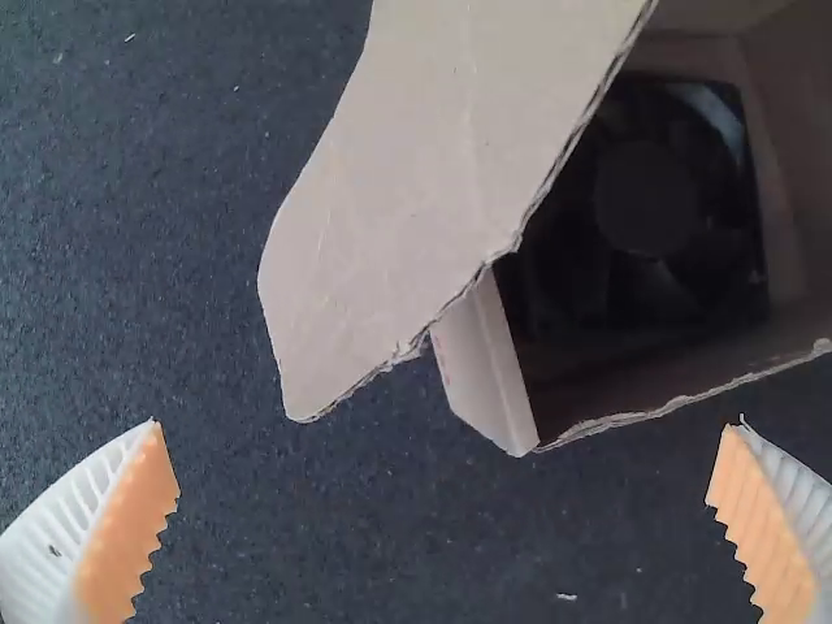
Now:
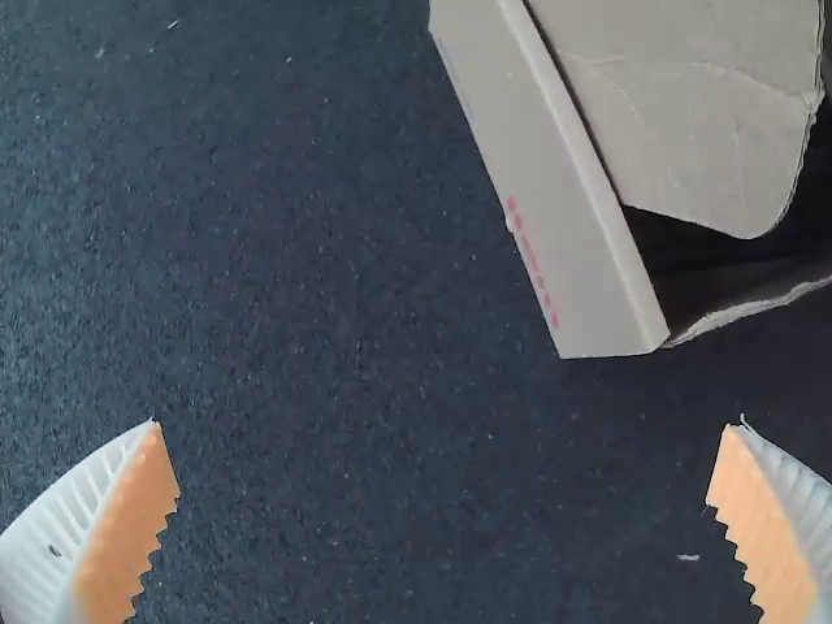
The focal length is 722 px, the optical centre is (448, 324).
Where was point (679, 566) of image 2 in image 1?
[558, 603]
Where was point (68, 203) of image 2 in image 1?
[17, 211]
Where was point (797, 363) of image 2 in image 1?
[692, 429]
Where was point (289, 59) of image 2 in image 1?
[236, 87]
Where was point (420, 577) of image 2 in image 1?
[317, 592]
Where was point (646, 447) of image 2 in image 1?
[535, 495]
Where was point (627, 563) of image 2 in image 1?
[508, 597]
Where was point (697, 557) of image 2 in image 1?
[574, 597]
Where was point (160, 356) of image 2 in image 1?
[94, 370]
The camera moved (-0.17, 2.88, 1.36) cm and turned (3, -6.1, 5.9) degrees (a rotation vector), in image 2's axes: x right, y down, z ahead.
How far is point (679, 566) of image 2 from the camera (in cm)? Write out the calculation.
Match in image 1: (558, 603)
Lens distortion: too large to triangulate
Depth ≈ 22.9 cm
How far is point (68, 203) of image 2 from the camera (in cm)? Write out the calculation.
Match in image 1: (17, 211)
Lens distortion: too large to triangulate
Depth ≈ 22.4 cm
